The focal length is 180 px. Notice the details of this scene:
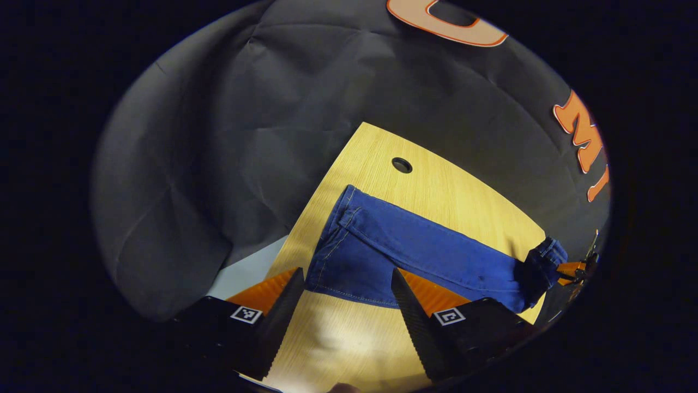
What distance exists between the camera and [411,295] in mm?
97

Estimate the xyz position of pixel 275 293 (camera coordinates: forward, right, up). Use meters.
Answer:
(0.096, -0.050, -0.073)

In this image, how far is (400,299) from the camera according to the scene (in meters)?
0.113

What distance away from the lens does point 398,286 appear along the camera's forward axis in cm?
12.2

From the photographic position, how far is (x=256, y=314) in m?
0.064

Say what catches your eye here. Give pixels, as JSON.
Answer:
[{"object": "wooden table", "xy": [436, 191]}, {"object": "black cloth wall", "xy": [245, 136]}]

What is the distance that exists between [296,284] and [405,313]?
0.297 ft

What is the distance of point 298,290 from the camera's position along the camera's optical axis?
0.126 meters

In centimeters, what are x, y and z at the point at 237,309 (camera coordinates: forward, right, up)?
(6.4, -6.2, -7.0)

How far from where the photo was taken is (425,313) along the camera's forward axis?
74mm

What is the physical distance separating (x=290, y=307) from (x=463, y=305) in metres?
0.117

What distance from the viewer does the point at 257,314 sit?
6.5 cm

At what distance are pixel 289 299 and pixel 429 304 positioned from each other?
9.6 centimetres

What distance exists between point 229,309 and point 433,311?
0.117m

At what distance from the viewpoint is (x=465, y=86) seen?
244 millimetres
